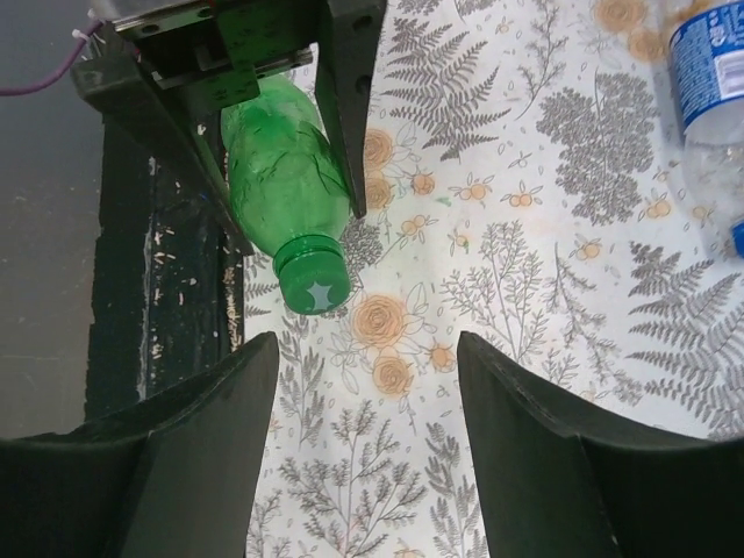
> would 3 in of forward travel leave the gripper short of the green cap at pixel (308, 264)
no
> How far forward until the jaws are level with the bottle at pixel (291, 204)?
3.2 in
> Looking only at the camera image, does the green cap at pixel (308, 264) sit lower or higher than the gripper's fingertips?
higher
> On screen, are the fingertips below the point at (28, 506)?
no
